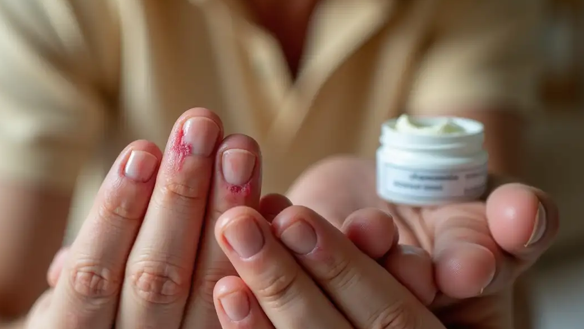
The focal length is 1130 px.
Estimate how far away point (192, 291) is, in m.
0.358
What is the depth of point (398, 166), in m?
0.392
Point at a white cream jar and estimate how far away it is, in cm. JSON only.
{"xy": [431, 161], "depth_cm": 38.6}
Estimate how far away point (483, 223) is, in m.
0.369
